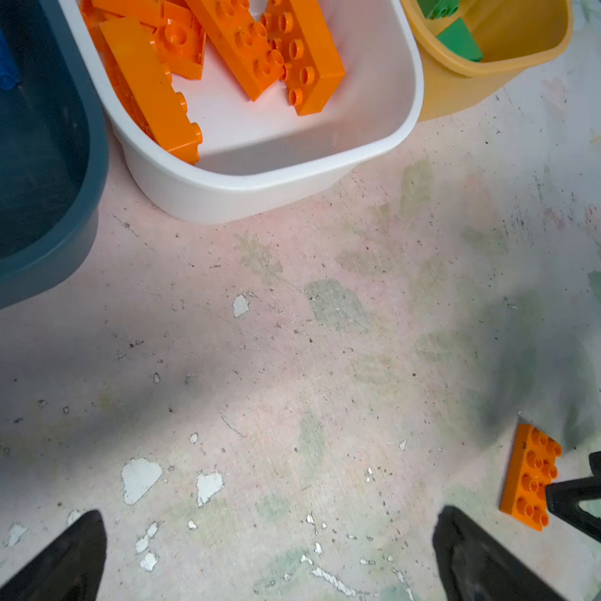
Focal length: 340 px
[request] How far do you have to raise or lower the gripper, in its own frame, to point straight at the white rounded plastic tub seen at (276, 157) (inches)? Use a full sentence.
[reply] The gripper's vertical error to the white rounded plastic tub seen at (276, 157), expressed in its own frame, is 3.2 in up.
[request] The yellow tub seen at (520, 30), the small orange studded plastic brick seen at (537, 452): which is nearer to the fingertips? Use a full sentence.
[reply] Comparing distances from the fingertips to the yellow tub seen at (520, 30) and to the small orange studded plastic brick seen at (537, 452), the shorter one belongs to the small orange studded plastic brick.
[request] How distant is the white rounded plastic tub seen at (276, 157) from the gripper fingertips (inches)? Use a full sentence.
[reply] The distance from the fingertips to the white rounded plastic tub seen at (276, 157) is 7.6 in.
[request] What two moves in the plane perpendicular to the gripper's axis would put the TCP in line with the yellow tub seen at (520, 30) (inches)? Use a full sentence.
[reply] To center the yellow tub seen at (520, 30) on the tool axis, the gripper moves 7.4 in to the right and 6.2 in up.
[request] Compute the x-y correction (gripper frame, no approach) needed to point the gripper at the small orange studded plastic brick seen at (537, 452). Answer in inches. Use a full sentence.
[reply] The in-plane displacement from the gripper axis to the small orange studded plastic brick seen at (537, 452) amounts to 7.9 in to the right and 3.9 in down.
